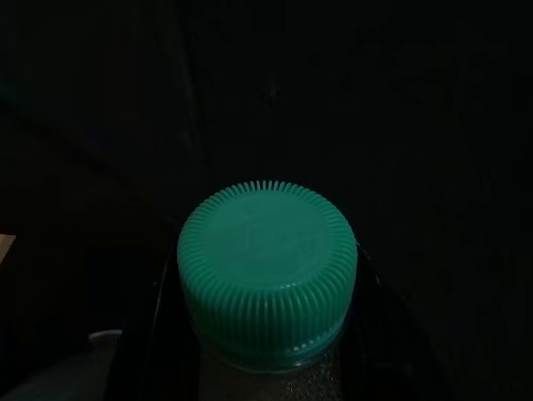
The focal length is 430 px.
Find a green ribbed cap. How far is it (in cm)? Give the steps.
Location: (269, 254)
Edge pixels: (267, 182), (267, 371)
Span in pixels = 371 - 182 = 189 px
Real span ≈ 3.3 cm
Distance = focal length · real span / span in pixels = 430 · 3.3 / 189 = 7.5 cm
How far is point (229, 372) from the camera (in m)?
0.077
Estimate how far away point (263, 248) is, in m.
0.072
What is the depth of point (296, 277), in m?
0.068
